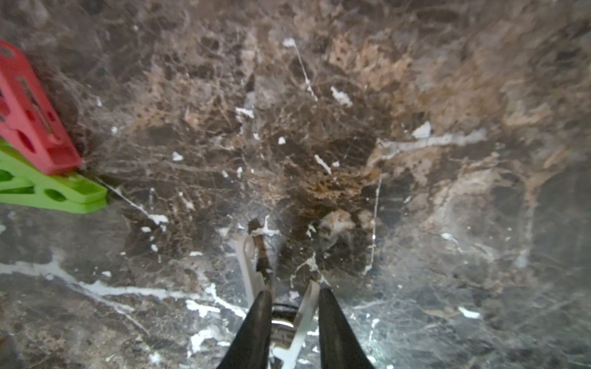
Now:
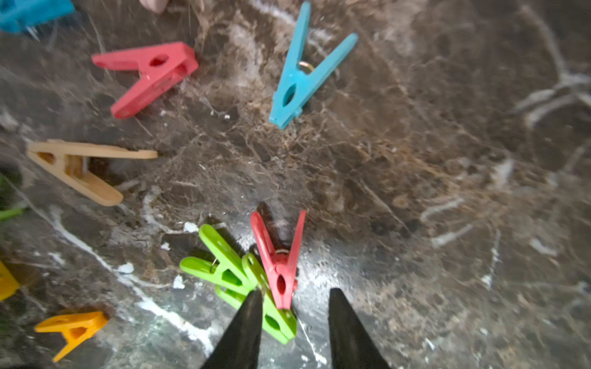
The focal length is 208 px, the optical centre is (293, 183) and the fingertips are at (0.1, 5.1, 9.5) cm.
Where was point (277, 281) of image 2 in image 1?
[20, 139]
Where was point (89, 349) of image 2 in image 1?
out of view
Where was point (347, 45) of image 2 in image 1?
out of view
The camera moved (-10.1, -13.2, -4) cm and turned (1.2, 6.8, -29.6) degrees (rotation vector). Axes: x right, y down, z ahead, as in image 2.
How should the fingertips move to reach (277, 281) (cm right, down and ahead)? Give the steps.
In image 1: (20, 139)
Lens distortion: small
With the camera's turn undone = (20, 139) rotated by (-1.2, -6.8, 29.6) degrees = (16, -20)
Disparity in y = -20 - 281 = -301 px
Pixels from centre = -20 - 183 = -203 px
Depth = (focal length * move down - pixels from centre * move ahead) / disparity = (208 * (-13.2) - (-203) * (-4)) / (-301) = (-2745.6 - 812) / (-301) = -3557.6 / (-301) = 11.8 cm
Right of the camera ≈ -1.0 cm
Down from the camera ≈ 5.2 cm
Offset = (right, down, depth) - fingertips = (-1.0, 5.2, 11.8) - (0.1, 5.1, 9.5) = (-1.1, 0.1, 2.3) cm
Would closing now pinch that exact spot? no
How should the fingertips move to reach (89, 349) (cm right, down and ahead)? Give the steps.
In image 1: out of view, so can't triangulate
Estimated depth ≈ 16.0 cm
Right of the camera ≈ -15.9 cm
Down from the camera ≈ 12.0 cm
Offset = (right, down, depth) - fingertips = (-15.9, 12.0, 16.0) - (0.1, 5.1, 9.5) = (-16.0, 6.9, 6.5) cm
Would closing now pinch that exact spot? no
